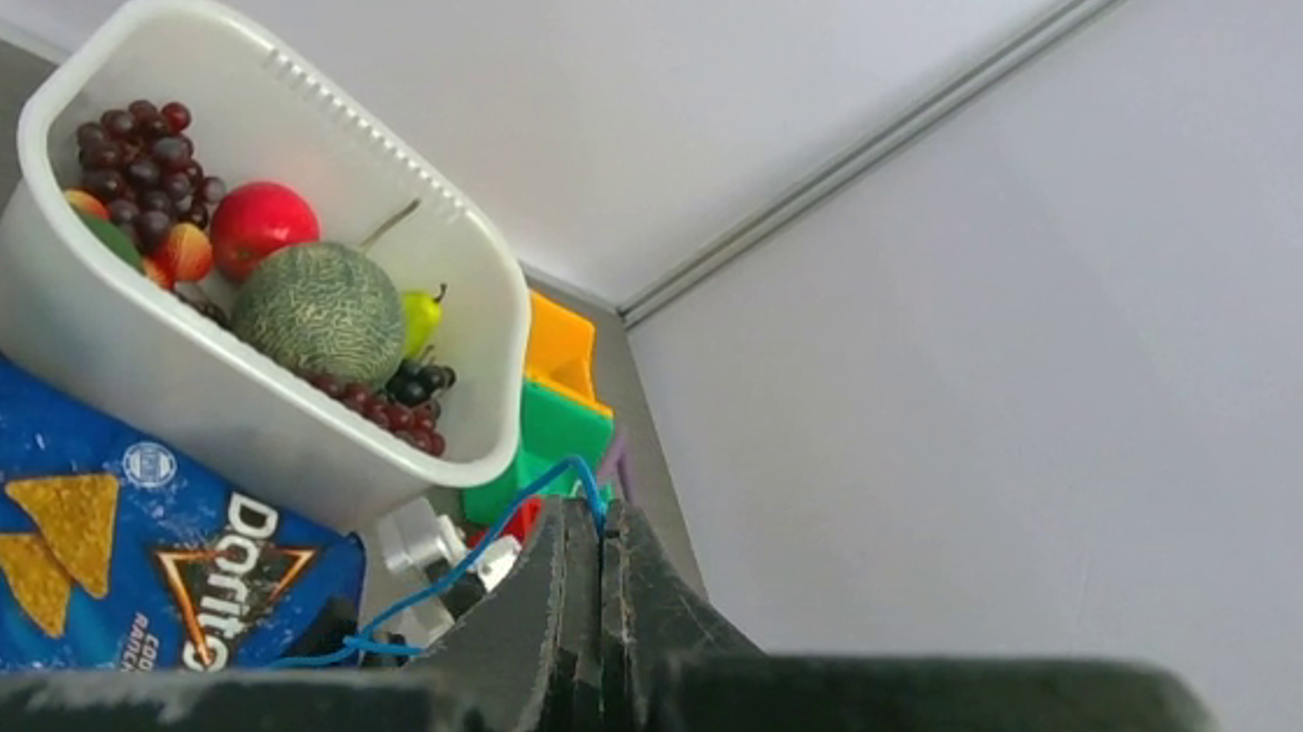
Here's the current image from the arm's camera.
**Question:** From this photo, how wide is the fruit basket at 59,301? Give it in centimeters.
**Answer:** 34.3 cm

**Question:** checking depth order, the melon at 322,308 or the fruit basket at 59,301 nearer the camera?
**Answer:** the fruit basket

